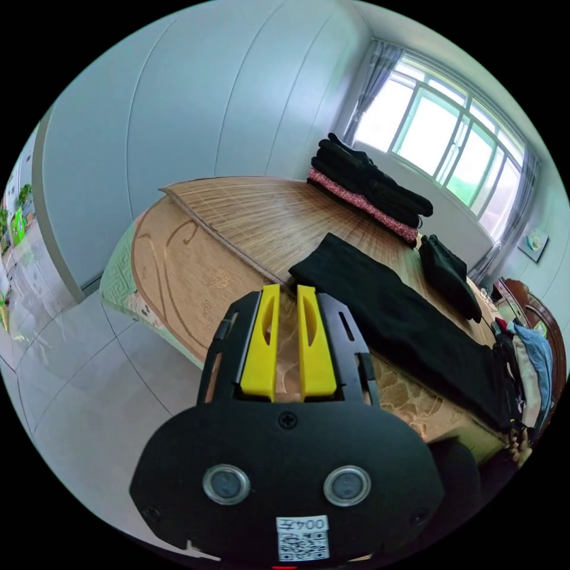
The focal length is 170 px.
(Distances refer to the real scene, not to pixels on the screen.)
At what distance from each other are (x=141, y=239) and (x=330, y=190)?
110.5 cm

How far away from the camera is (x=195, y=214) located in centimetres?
34.7

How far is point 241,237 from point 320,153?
1003mm

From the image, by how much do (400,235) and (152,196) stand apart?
1.889 meters

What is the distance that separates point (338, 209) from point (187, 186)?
76.4 cm

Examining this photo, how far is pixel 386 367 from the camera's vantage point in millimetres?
265

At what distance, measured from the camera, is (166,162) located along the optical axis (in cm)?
88.3

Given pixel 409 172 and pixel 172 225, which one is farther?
pixel 409 172

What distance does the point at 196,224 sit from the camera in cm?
35.1

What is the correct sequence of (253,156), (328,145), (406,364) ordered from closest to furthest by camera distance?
(406,364)
(328,145)
(253,156)

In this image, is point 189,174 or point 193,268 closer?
point 193,268

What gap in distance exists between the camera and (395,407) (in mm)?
245

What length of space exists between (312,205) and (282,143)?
1.960m

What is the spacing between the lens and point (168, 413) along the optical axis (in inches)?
24.39

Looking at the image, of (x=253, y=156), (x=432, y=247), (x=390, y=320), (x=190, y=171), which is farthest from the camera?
(x=253, y=156)

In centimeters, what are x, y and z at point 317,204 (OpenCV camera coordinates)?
(15.5, -42.4, 76.1)

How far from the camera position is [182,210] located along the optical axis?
36.8 cm

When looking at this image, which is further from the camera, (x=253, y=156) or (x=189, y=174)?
(x=253, y=156)

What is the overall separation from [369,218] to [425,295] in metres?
0.715

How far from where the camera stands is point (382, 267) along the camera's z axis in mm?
462

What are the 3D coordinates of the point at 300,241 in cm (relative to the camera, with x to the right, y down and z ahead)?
(3.9, -12.8, 43.4)

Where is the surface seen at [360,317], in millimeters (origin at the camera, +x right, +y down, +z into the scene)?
(138, 51, 293)

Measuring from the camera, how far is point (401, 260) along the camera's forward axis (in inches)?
26.04
